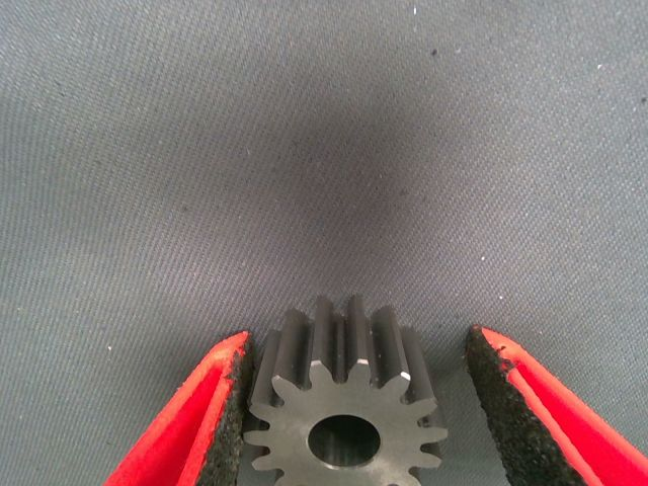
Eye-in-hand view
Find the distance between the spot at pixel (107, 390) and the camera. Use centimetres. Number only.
10.5
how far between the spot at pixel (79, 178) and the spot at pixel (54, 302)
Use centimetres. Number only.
3.4
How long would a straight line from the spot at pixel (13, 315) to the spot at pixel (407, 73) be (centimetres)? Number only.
10.8
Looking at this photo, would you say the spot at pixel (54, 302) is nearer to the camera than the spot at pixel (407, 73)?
no
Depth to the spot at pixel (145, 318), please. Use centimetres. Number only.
9.6
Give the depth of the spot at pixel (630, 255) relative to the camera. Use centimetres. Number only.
8.8
